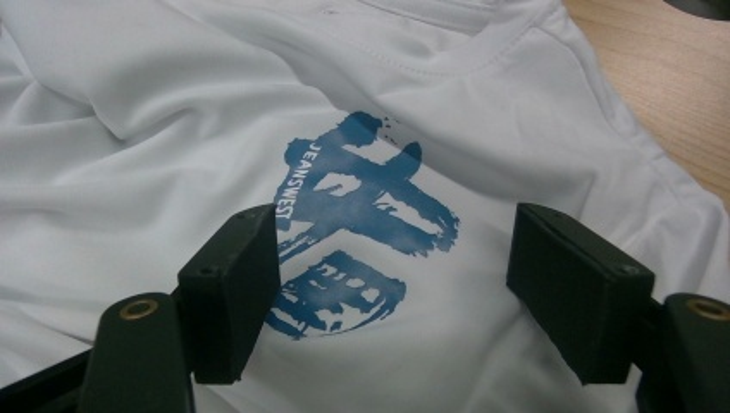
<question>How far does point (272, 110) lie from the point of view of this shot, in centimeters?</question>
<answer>12.6</answer>
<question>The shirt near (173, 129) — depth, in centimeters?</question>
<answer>11.7</answer>
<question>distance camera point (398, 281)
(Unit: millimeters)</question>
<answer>91</answer>
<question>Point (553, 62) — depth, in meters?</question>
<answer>0.113</answer>
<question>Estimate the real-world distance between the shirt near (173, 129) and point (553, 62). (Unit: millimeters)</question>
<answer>119</answer>
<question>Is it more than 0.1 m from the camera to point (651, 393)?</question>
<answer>No.</answer>
